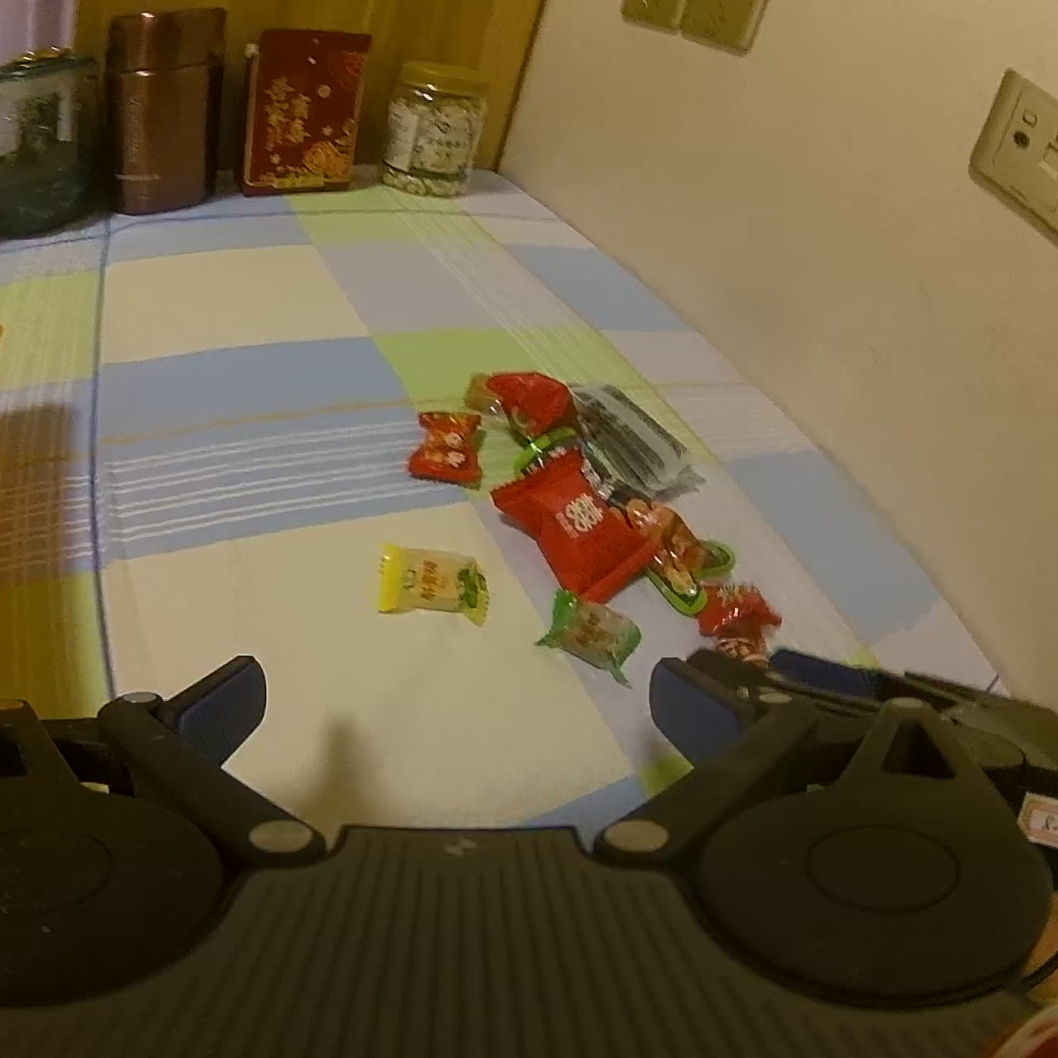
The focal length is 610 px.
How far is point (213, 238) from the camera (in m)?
0.432
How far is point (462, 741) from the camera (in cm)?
20.8
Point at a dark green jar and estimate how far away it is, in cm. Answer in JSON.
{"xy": [41, 139], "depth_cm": 34.0}
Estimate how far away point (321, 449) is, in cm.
29.4
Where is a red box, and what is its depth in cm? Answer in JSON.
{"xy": [305, 111], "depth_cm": 45.4}
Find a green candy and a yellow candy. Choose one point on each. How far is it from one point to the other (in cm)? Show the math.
Green candy: at (590, 636), depth ≈ 23.4 cm
Yellow candy: at (433, 584), depth ≈ 24.1 cm
Gap across the image ≈ 6.6 cm
Depth gap = 24.1 - 23.4 = 0.7 cm
Total distance = √(gap across the image² + depth gap²) = √(6.6² + 0.7²) = 6.6 cm
